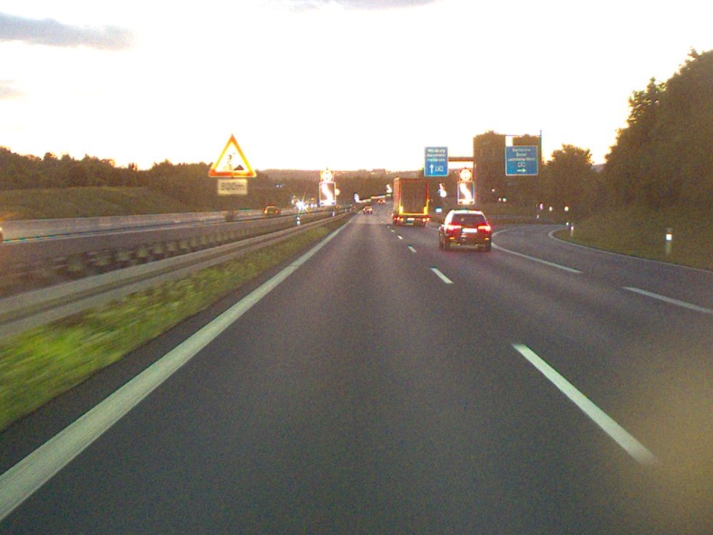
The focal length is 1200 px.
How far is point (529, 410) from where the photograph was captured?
9156 millimetres

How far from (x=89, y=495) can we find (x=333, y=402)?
10.4ft

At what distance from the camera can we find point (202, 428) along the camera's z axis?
27.2 ft

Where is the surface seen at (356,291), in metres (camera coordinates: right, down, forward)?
(0.01, 0.42, 22.15)

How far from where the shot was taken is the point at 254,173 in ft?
98.3

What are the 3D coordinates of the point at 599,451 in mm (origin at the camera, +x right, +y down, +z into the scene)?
(1549, 1118, 7704)

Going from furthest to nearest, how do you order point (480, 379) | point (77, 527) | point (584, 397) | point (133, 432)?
point (480, 379)
point (584, 397)
point (133, 432)
point (77, 527)

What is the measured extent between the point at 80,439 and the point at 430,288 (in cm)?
1564

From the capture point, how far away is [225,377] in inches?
427

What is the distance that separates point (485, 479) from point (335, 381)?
394cm

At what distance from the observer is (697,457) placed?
756cm

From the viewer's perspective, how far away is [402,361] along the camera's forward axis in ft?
39.2

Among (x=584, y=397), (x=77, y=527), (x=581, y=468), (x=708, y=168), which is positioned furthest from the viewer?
(x=708, y=168)

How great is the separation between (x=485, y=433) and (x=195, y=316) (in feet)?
31.2

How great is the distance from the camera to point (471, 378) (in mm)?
10835

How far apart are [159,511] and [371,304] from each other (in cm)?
1327

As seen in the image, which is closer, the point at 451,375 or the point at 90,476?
the point at 90,476

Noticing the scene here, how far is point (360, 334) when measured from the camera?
14.5 metres

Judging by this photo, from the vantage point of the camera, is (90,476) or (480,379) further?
(480,379)

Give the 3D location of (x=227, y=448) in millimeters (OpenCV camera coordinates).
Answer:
(-817, 1090, 7731)

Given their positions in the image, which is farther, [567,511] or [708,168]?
[708,168]

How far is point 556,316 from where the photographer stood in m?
17.3

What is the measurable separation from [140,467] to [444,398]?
3.30m
